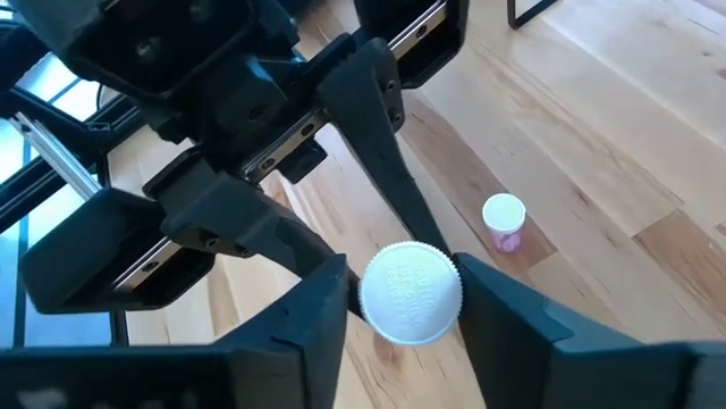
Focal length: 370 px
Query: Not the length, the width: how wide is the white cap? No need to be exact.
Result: about 27 mm
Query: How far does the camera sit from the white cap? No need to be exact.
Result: about 96 mm
